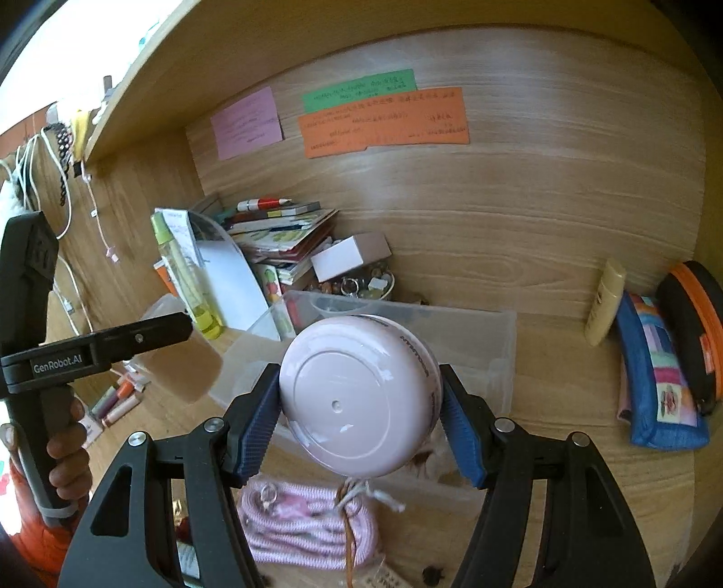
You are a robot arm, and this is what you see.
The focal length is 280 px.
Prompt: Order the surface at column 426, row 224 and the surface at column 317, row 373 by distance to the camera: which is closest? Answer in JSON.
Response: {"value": "surface at column 317, row 373"}

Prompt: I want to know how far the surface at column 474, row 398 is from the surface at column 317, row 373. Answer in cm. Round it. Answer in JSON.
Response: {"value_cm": 5}

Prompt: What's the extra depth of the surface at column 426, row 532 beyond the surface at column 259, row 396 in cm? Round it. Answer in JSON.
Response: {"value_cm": 6}

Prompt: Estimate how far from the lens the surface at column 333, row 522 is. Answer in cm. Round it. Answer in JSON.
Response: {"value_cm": 16}

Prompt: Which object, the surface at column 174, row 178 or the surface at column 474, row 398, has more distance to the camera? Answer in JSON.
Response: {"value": "surface at column 174, row 178"}

